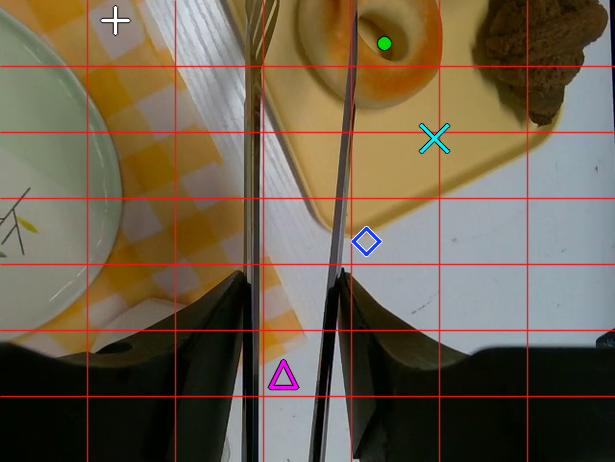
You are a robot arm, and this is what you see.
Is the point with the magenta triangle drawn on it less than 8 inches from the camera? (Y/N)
N
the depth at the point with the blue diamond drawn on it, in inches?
11.9 inches
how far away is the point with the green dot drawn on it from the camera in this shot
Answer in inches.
9.2 inches
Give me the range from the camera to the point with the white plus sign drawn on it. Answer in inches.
8.0 inches
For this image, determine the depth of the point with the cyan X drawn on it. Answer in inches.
11.3 inches
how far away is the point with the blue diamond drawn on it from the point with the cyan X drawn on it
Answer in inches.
3.7 inches
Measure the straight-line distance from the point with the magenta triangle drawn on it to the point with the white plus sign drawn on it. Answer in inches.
10.9 inches
